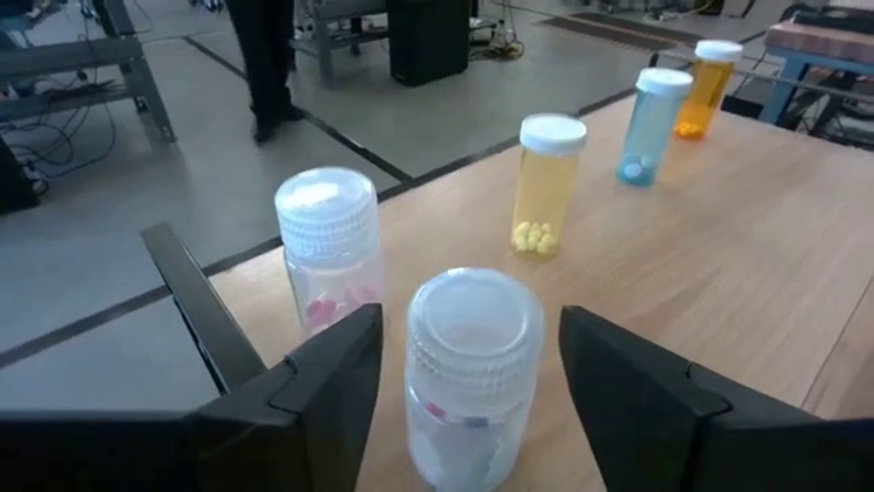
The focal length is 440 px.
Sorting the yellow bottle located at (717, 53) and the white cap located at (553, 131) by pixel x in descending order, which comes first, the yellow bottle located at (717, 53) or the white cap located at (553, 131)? the yellow bottle
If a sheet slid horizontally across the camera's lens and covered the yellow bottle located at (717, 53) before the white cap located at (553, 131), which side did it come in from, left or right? right
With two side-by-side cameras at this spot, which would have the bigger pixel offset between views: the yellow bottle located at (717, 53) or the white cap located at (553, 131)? the white cap
